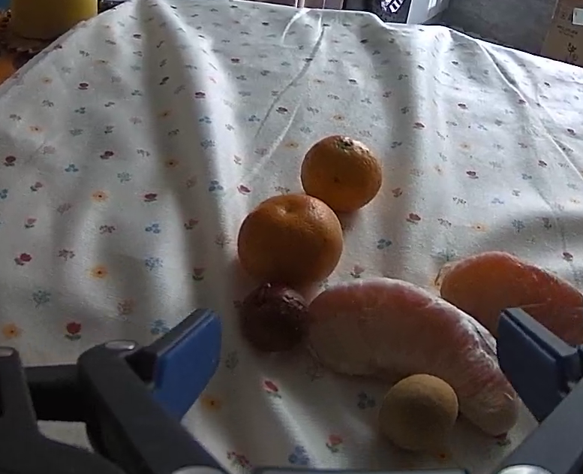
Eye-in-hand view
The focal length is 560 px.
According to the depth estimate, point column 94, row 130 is 31.0 cm from the camera.
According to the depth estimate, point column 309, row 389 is 20.0 cm from the camera.
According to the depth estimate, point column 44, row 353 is 19.7 cm from the camera.
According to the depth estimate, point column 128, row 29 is 40.9 cm from the camera.
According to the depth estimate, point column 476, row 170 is 32.4 cm from the camera.
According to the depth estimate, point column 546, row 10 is 233.9 cm from the camera.
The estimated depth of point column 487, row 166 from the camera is 32.9 cm.
